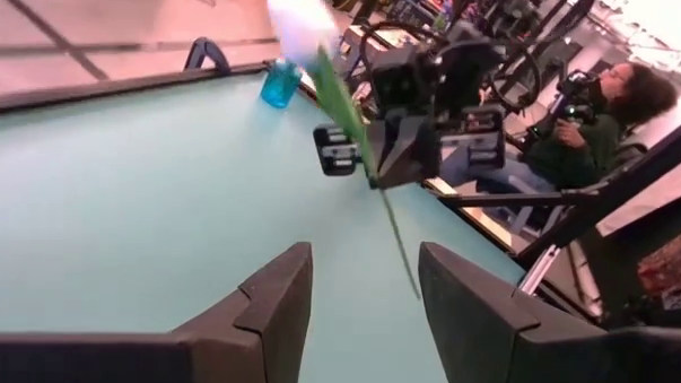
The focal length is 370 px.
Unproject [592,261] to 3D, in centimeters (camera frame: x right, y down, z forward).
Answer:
(218.6, 60.8, 316.0)

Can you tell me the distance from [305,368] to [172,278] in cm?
17.2

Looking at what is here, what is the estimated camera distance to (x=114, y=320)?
326 millimetres

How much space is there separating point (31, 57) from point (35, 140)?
1.822 meters

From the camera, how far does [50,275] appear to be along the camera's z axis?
325mm

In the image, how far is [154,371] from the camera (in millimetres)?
35

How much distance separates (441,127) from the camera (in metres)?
0.336

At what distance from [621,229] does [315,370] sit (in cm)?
361.5

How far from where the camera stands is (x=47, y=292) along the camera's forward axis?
315mm

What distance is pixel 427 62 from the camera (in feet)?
1.140

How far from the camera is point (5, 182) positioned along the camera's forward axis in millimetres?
362

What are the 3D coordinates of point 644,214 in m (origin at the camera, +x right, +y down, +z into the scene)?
(2.476, 0.185, 2.973)

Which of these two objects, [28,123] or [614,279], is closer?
[28,123]

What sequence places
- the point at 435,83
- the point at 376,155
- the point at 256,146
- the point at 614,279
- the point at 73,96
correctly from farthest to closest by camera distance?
the point at 614,279
the point at 256,146
the point at 73,96
the point at 435,83
the point at 376,155

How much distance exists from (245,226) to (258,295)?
1.425 feet

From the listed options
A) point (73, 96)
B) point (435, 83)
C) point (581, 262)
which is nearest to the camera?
point (435, 83)

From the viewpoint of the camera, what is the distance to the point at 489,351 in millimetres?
68

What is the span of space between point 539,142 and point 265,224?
6.288 feet

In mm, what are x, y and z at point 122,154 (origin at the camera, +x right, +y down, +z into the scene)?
(-282, -48, 467)

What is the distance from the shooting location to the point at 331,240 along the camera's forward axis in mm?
560

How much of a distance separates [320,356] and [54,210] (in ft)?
1.051

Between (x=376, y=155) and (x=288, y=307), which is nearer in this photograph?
(x=288, y=307)

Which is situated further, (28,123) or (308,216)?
(308,216)
